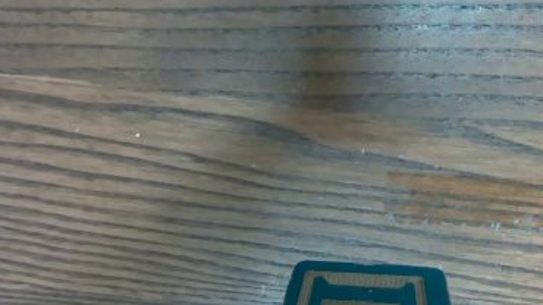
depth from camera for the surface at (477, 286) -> Maybe 153 millimetres.
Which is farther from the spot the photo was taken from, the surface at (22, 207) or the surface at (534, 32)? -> The surface at (22, 207), I'd say.
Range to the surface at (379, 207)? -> Depth: 153 millimetres.
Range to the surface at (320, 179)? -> Around 154 millimetres.
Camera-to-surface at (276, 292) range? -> Its depth is about 165 millimetres.
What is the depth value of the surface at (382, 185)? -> Depth: 151 millimetres.
